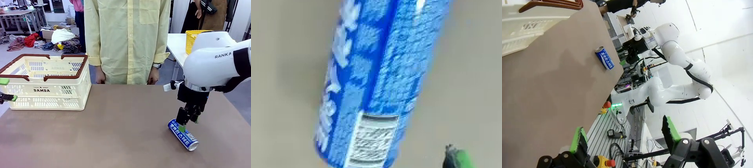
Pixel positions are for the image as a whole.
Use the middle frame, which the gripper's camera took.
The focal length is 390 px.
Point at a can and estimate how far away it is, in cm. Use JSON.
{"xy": [388, 49], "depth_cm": 17.9}
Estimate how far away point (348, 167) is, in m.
0.214
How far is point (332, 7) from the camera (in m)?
0.226
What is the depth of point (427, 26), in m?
0.179
